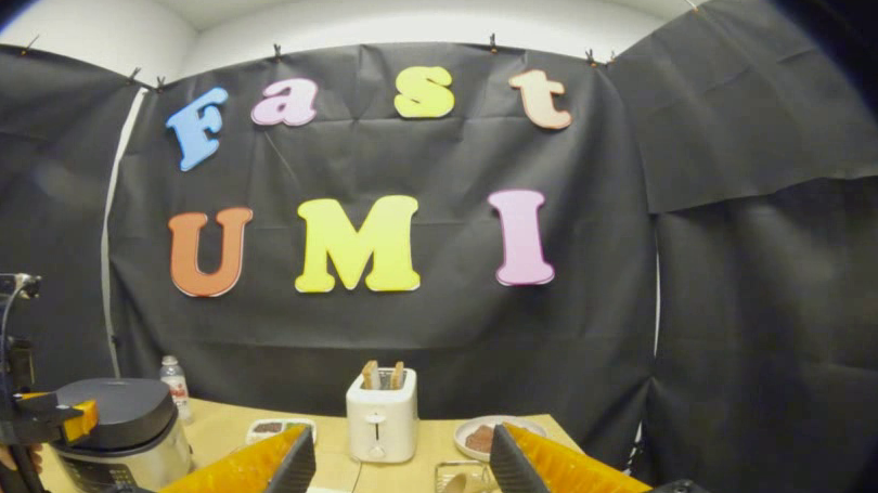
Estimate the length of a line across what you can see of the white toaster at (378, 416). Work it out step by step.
Physical span ≈ 12.9 cm
Edge pixels: (348, 417), (418, 415)
Span in the image = sqrt((418 - 348)^2 + (417 - 415)^2) = 70 px
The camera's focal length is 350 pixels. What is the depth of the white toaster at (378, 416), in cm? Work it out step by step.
Distance from the camera = focal length * physical span / span in the image = 350 * 12.9 / 70 = 64.5 cm
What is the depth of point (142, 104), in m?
0.879
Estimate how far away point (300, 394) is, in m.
0.961
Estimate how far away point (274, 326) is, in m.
0.973
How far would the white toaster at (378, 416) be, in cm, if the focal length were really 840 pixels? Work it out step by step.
Distance from the camera = focal length * physical span / span in the image = 840 * 12.9 / 70 = 154.8 cm
